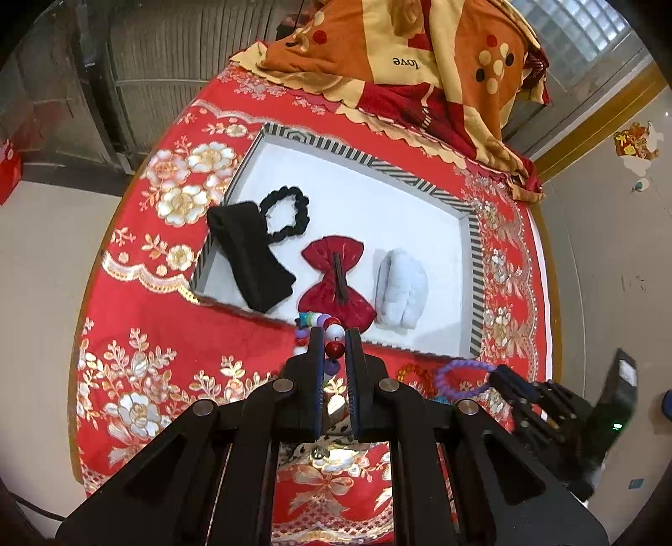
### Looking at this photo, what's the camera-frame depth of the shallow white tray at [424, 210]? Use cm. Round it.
36 cm.

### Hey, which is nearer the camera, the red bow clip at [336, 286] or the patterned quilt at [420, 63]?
The red bow clip.

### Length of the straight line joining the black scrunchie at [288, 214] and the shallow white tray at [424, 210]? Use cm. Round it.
20 cm.

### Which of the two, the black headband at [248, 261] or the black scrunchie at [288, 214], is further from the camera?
The black scrunchie.

